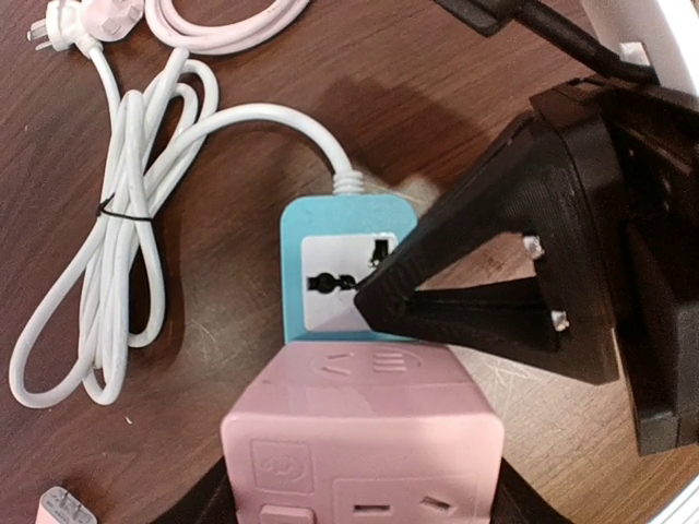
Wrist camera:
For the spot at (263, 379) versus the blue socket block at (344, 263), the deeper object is the blue socket block at (344, 263).
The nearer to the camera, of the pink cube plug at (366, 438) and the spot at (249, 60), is the pink cube plug at (366, 438).
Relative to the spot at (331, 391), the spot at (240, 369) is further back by 8.8 cm.
